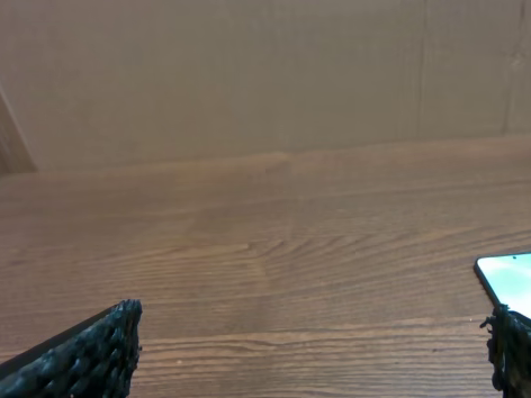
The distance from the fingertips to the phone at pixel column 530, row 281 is 283 millimetres.
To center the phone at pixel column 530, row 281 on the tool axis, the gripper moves 180 millimetres right and 129 millimetres down.
